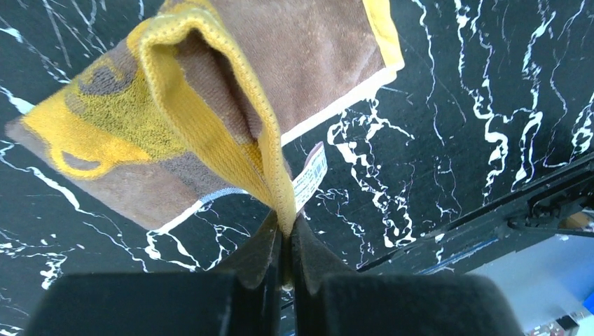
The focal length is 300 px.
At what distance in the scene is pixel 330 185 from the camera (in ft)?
1.01

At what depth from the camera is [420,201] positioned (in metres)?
0.35

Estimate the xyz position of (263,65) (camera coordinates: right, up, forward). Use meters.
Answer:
(-0.021, 0.076, 0.218)

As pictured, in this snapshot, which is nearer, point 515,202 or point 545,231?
point 515,202

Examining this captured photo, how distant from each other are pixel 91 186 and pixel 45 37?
0.11 meters

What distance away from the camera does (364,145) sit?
28.9 centimetres

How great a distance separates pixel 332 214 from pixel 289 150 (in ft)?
0.33

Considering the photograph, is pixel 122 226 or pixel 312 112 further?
pixel 122 226

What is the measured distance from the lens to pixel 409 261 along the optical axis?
419 millimetres

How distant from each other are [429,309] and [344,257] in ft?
1.21

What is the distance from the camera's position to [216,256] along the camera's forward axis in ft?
1.09

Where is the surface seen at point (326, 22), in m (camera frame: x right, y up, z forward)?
(0.024, 0.105, 0.211)

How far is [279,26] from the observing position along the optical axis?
8.11 inches

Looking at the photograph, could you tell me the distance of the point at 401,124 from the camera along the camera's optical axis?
0.931ft

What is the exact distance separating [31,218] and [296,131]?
0.786 ft

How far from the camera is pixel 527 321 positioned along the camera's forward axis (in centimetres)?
65.1

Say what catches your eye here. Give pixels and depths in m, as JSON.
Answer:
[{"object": "brown towel", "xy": [315, 56], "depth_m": 0.221}]
